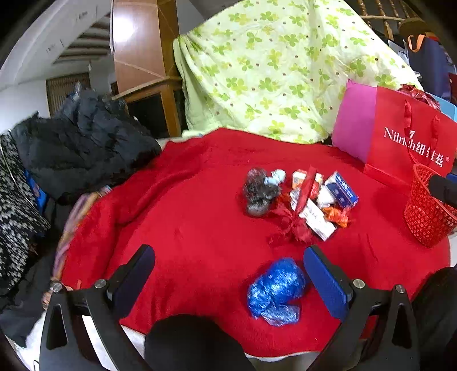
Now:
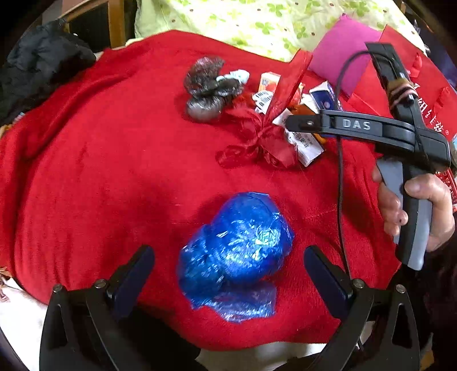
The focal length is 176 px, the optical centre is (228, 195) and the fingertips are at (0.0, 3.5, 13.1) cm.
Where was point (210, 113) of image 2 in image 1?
[262, 212]
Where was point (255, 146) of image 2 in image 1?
[289, 232]
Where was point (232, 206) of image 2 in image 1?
[275, 264]
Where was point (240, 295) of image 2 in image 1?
[279, 307]
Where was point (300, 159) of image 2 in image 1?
[319, 235]
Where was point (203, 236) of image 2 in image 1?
[261, 278]
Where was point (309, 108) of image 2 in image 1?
[326, 195]
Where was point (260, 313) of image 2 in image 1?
[290, 319]
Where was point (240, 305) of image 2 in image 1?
[279, 313]
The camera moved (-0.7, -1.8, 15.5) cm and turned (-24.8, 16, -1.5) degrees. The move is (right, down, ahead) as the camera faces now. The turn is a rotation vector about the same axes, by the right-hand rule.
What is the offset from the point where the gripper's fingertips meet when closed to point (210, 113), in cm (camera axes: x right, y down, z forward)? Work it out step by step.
Match in image 1: (262, 212)
Lens distortion: too large to triangulate
Depth by eye: about 23.4 cm
Right of the camera: about -2.6 cm
Down from the camera: about -11.9 cm
From the fingertips = (right, down, depth) - fingertips = (-2.6, -11.9, 23.4) - (0.0, 3.5, 13.1) = (-2.6, -15.4, 10.3) cm
Between the fingers? no
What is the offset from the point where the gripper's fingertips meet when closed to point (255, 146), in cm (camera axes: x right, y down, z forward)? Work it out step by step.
Match in image 1: (289, 232)
Lens distortion: too large to triangulate
Depth by eye: about 21.0 cm
Right of the camera: about 3.3 cm
Down from the camera: about -6.1 cm
From the fingertips = (right, down, depth) - fingertips = (3.3, -6.1, 21.0) - (0.0, 3.5, 13.1) = (3.3, -9.6, 7.9) cm
Between the fingers? no
